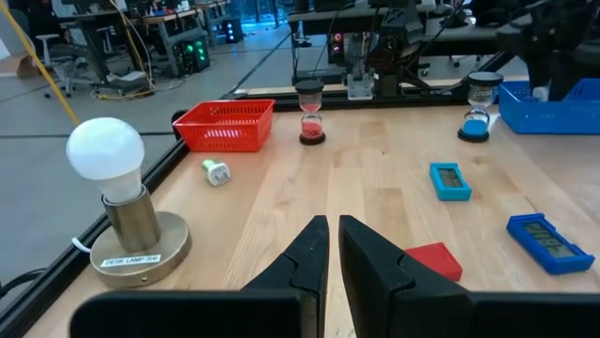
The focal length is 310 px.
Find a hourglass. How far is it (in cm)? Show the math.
Pixel: (484, 80)
Edges: (473, 142), (486, 72)
Size in pixels = sqrt((486 - 473)^2 + (142 - 72)^2) = 71 px
Physical size: about 10.5 cm
Depth = focal length * physical size / size in pixels = 310 * 10.5 / 71 = 45.8 cm
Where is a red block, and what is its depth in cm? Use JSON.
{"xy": [434, 256], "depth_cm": 27.8}
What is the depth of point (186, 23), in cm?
438.0
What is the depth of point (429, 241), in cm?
31.5
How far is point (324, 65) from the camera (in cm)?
324.4
